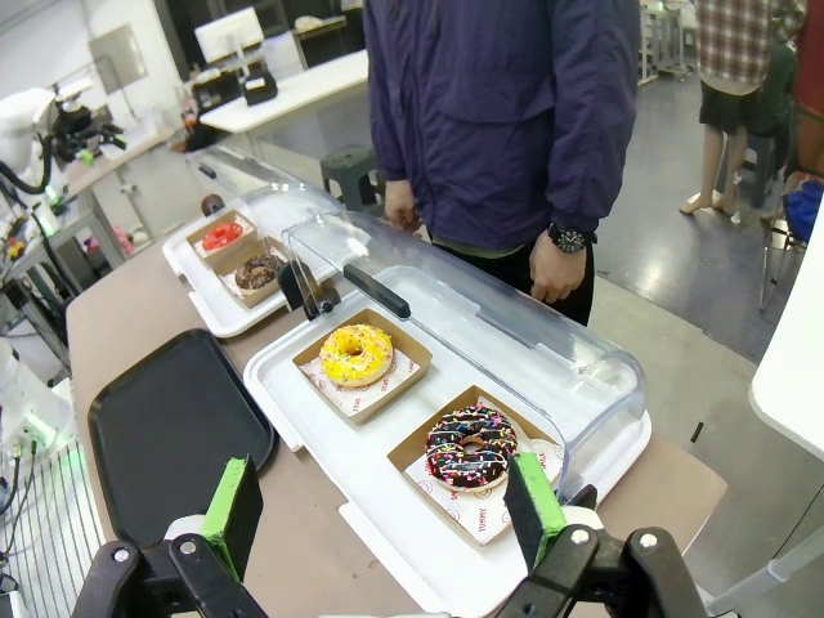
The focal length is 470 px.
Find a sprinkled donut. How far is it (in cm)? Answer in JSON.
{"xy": [468, 470], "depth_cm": 44.1}
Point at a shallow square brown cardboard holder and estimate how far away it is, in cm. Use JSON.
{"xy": [402, 340], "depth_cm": 60.9}
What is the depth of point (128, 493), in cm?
52.2
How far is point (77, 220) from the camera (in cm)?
149.6
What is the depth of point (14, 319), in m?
1.370
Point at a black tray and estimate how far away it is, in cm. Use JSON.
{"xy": [170, 421], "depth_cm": 60.6}
